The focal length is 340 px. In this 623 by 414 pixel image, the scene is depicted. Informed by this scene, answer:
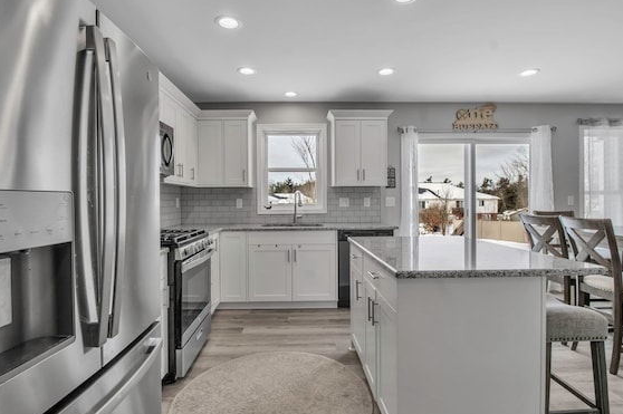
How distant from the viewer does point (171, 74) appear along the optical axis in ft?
11.3

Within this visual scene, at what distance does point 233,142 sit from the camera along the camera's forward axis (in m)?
4.07

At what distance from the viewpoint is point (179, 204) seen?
427 cm

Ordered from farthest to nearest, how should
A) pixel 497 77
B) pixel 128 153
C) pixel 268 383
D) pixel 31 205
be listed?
pixel 497 77 > pixel 268 383 > pixel 128 153 > pixel 31 205

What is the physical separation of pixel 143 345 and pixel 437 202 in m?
4.34

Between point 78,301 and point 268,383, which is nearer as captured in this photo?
point 78,301

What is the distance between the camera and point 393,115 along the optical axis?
458cm

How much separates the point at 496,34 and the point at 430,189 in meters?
2.30

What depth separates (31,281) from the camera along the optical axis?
71cm

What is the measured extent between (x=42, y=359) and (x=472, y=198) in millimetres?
4964

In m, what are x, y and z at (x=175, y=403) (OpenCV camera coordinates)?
(-0.81, 1.17, 1.95)

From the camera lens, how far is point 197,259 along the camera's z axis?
8.27 ft

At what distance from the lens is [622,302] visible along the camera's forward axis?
2.35m

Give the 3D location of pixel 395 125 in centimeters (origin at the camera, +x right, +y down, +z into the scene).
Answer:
(112, -109, 459)

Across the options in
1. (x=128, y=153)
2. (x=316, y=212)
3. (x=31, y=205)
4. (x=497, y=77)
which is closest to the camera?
(x=31, y=205)

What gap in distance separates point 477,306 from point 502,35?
237 centimetres

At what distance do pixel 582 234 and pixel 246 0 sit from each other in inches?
120

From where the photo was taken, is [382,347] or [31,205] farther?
[382,347]

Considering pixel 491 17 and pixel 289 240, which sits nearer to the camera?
pixel 491 17

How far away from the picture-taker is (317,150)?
4.49 meters

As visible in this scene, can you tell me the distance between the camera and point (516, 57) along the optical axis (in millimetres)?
3198

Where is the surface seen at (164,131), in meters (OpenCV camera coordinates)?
(-1.23, -0.64, 2.80)

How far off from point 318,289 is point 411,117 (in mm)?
2605
